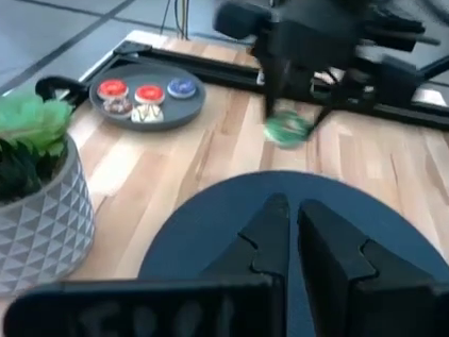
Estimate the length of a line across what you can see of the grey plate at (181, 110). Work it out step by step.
True size ≈ 19.1 cm
Opposite edges: (90, 100), (204, 95)
Size in pixels = √((204 − 90)² + (100 − 95)²) = 114 px
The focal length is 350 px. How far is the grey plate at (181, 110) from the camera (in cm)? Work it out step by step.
Distance from the camera = focal length × true size ÷ size in pixels = 350 × 19.1 ÷ 114 = 58.6 cm
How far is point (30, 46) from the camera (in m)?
2.375
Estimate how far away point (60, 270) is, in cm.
34.1
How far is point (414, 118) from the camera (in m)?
0.699
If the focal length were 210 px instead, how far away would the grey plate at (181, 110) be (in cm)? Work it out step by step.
Distance from the camera = focal length × true size ÷ size in pixels = 210 × 19.1 ÷ 114 = 35.2 cm
